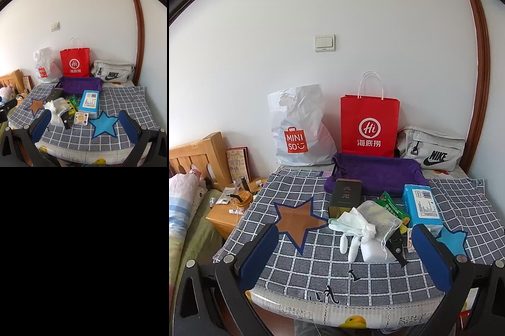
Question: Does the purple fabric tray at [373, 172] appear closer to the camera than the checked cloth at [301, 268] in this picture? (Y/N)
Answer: N

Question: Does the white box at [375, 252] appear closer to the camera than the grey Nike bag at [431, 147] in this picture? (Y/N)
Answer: Y

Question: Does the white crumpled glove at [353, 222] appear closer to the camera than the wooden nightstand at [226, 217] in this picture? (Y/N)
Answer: Y

